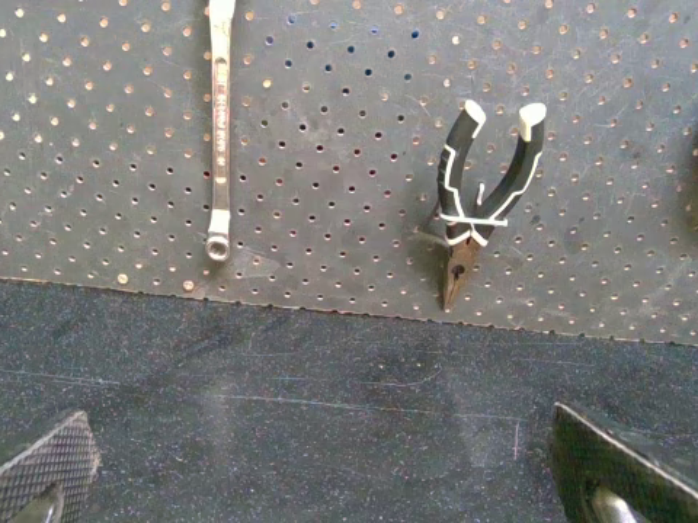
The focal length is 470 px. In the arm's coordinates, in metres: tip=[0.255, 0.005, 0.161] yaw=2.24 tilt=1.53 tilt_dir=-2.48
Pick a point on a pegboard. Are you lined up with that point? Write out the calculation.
Pegboard: pixel (34, 100)
Going straight down, the gripper lands: below the picture
Offset right in the picture ≈ -0.202 m
Offset up in the picture ≈ 0.246 m
Picture right, in the arm's axes = (cos(yaw), sin(yaw)) = (cos(2.24), sin(2.24)) = (-0.620, 0.784)
Picture up, in the arm's axes = (-sin(yaw), cos(yaw)) = (-0.784, -0.620)
Move = offset right × picture right + offset up × picture up = -0.202 × (-0.620, 0.784) + 0.246 × (-0.784, -0.620) = (-0.068, -0.311) m
New position = tip + move = (0.255, 0.005) + (-0.068, -0.311) = (0.187, -0.306) m
Length of the move = √((-0.068)² + (-0.311)²) = 0.318 m
Lined up (within 0.02 m)? 0.318 ≥ 0.02, so no
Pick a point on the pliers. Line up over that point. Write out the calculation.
Pliers: pixel (470, 225)
Going straight down, the gripper lands: below the picture
Offset right in the picture ≈ 0.097 m
Offset up in the picture ≈ 0.224 m
Picture right, in the arm's axes = (cos(yaw), sin(yaw)) = (cos(2.24), sin(2.24)) = (-0.620, 0.784)
Picture up, in the arm's axes = (-sin(yaw), cos(yaw)) = (-0.784, -0.620)
Move = offset right × picture right + offset up × picture up = 0.097 × (-0.620, 0.784) + 0.224 × (-0.784, -0.620) = (-0.236, -0.063) m
New position = tip + move = (0.255, 0.005) + (-0.236, -0.063) = (0.019, -0.058) m
Length of the move = √((-0.236)² + (-0.063)²) = 0.244 m
Lined up before the move (within 0.02 m)? 0.244 ≥ 0.02, so no
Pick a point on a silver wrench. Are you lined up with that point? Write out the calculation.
Silver wrench: pixel (221, 220)
Going straight down, the gripper lands: below the picture
Offset right in the picture ≈ -0.071 m
Offset up in the picture ≈ 0.239 m
Picture right, in the arm's axes = (cos(yaw), sin(yaw)) = (cos(2.24), sin(2.24)) = (-0.620, 0.784)
Picture up, in the arm's axes = (-sin(yaw), cos(yaw)) = (-0.784, -0.620)
Move = offset right × picture right + offset up × picture up = -0.071 × (-0.620, 0.784) + 0.239 × (-0.784, -0.620) = (-0.143, -0.204) m
New position = tip + move = (0.255, 0.005) + (-0.143, -0.204) = (0.112, -0.199) m
Length of the move = √((-0.143)² + (-0.204)²) = 0.249 m
Lined up (within 0.02 m)? 0.249 ≥ 0.02, so no
